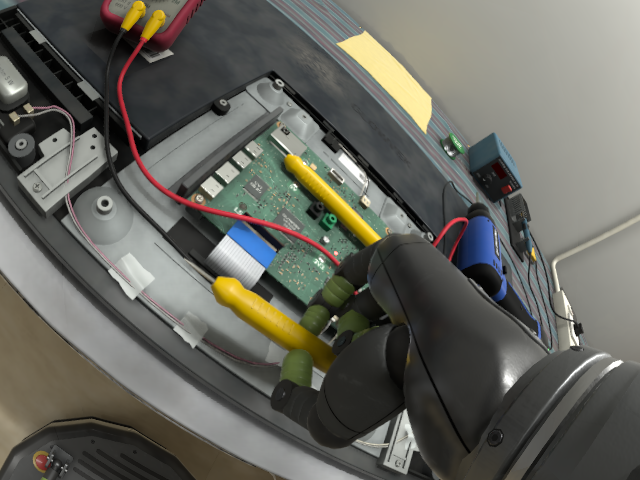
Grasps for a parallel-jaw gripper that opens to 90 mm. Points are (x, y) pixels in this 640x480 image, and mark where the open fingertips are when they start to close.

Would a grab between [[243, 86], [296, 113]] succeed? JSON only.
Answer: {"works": false, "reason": "slips"}

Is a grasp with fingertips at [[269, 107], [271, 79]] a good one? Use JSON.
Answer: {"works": true}

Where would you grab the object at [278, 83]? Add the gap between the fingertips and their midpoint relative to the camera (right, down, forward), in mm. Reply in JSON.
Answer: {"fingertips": [[270, 77], [273, 111]], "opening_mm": 57, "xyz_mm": [-49, -150, 310]}

